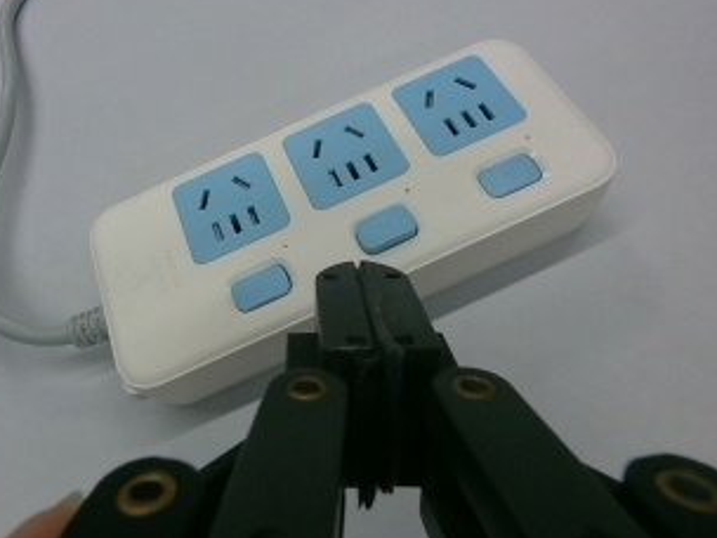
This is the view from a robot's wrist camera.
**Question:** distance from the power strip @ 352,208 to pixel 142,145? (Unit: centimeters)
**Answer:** Straight line: 11.9 centimeters.

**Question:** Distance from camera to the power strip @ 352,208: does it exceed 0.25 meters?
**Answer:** no

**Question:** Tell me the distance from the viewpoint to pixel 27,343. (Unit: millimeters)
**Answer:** Approximately 170 millimeters.

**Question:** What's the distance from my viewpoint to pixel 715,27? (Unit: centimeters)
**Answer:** Around 21.8 centimeters.

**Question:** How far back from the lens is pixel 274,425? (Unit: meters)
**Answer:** Estimated at 0.063 meters.

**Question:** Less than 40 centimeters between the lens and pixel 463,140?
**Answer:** yes

